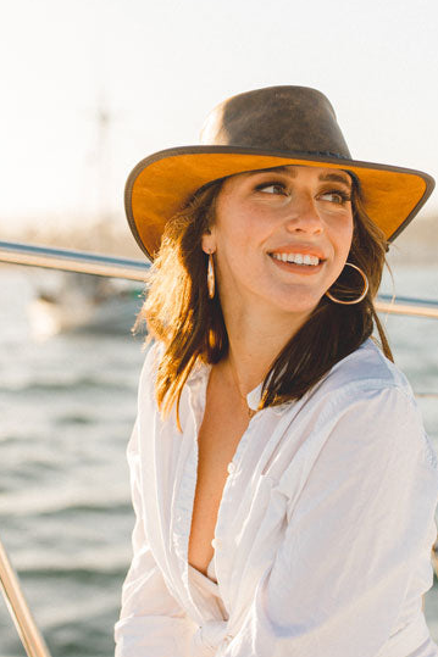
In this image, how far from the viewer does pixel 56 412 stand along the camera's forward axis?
21.1m

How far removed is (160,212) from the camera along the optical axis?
5.62 ft

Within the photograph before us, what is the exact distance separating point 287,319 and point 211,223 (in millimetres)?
176

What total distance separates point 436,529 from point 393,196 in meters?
0.44

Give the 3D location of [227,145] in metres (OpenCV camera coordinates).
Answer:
(0.01, -0.22, 1.47)

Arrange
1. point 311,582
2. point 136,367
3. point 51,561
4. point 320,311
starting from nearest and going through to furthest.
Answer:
point 311,582 < point 320,311 < point 51,561 < point 136,367

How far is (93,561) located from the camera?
1010 centimetres

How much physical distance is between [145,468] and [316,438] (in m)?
0.35

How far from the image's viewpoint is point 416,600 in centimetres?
142

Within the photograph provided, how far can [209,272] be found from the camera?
1677 millimetres

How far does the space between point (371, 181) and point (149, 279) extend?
0.36m

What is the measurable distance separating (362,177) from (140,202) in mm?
311

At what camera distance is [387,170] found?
151 cm

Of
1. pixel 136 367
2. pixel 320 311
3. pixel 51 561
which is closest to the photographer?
pixel 320 311

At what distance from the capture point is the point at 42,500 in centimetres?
1356

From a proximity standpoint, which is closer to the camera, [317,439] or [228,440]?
[317,439]

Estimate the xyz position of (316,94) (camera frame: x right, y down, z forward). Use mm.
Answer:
(116, -278, 1469)

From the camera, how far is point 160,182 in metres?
1.62

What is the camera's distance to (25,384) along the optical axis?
82.8 feet

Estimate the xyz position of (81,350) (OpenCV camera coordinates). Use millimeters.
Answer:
(-3621, 571, 32576)

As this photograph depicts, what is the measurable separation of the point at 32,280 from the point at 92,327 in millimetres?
3399

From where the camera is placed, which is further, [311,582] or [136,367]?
[136,367]

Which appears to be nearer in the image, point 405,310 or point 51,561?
point 405,310
